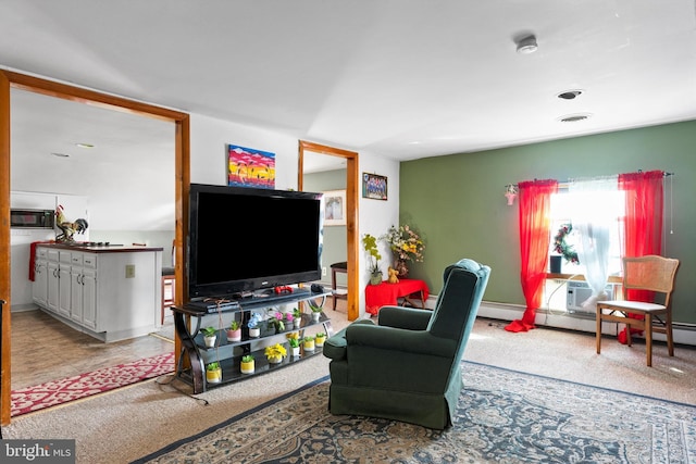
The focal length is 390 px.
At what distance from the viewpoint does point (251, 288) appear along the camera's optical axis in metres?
3.47

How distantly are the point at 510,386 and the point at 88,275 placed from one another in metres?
4.49

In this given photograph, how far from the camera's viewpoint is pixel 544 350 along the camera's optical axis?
3.99 meters

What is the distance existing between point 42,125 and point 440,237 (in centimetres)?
490

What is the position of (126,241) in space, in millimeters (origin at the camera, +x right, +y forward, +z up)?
(-4313, 7570, -191)

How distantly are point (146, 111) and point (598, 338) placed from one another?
465 cm

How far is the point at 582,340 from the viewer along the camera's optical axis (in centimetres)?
435

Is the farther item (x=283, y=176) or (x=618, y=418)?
(x=283, y=176)

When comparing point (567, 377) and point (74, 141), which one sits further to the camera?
point (74, 141)

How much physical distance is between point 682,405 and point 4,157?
4806 mm

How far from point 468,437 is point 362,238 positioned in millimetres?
3389

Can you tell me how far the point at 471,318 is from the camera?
94.9 inches

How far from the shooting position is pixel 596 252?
4.40 meters

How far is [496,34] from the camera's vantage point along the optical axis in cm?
220

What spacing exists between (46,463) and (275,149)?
314 cm

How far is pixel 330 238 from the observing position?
7.07m

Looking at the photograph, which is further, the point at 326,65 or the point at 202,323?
the point at 202,323

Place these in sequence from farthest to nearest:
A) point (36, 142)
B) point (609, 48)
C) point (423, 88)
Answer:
point (36, 142)
point (423, 88)
point (609, 48)

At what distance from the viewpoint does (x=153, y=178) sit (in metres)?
6.06

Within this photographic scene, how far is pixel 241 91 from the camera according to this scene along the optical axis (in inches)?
119

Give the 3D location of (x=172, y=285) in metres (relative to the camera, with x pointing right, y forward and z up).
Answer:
(-2.91, 6.45, -0.88)

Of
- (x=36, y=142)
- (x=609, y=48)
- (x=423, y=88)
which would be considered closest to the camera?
(x=609, y=48)

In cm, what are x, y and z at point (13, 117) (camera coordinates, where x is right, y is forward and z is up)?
(-303, 353, 104)
